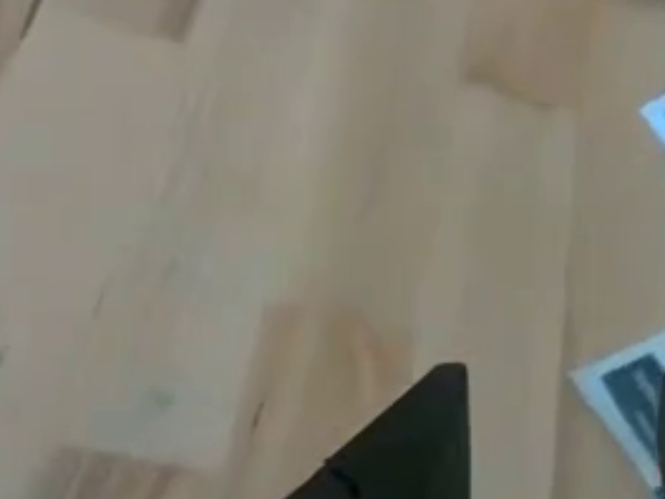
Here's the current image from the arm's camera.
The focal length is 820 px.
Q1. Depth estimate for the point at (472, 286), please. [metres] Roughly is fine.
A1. 0.24 meters

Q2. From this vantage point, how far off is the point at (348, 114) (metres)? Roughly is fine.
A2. 0.27 meters

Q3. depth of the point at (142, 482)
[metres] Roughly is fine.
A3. 0.21 meters

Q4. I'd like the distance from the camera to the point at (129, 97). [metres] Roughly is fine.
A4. 0.26 meters

